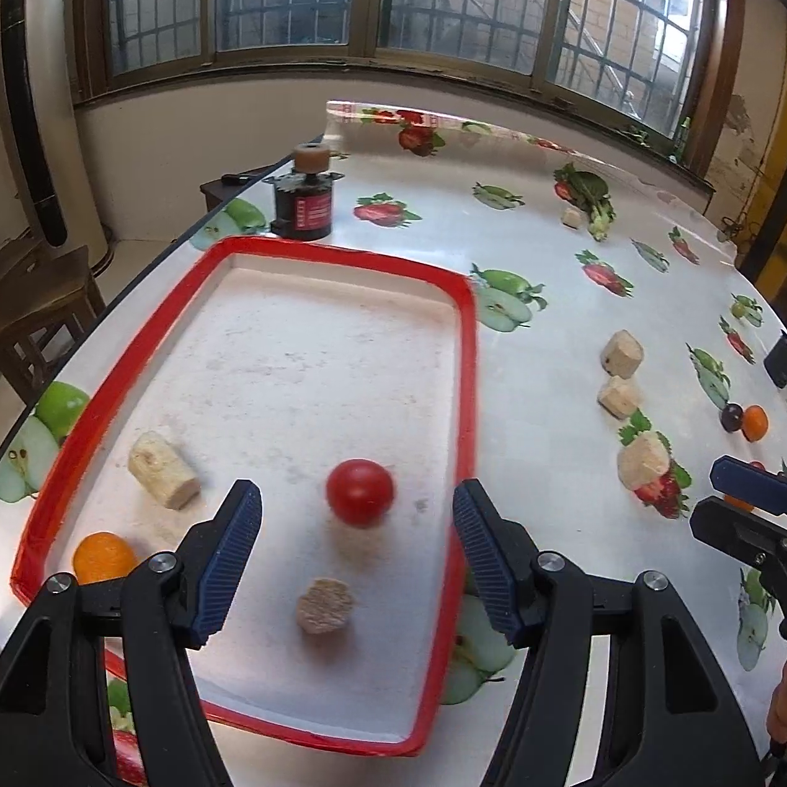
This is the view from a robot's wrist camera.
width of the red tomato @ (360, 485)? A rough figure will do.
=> About 31 millimetres.
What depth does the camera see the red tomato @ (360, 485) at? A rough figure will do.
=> About 169 millimetres.
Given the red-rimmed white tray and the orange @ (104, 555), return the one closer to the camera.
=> The orange.
